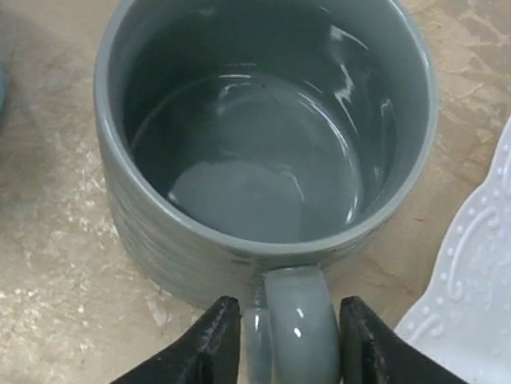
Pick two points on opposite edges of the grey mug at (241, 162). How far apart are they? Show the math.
Actual size ≈ 7.6 cm
Endpoints: (96, 107), (386, 218)
Size in the image = sqrt((386 - 96)^2 + (218 - 107)^2) = 311 px
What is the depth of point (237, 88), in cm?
20.3
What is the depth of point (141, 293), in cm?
20.6
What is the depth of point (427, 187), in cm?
23.9
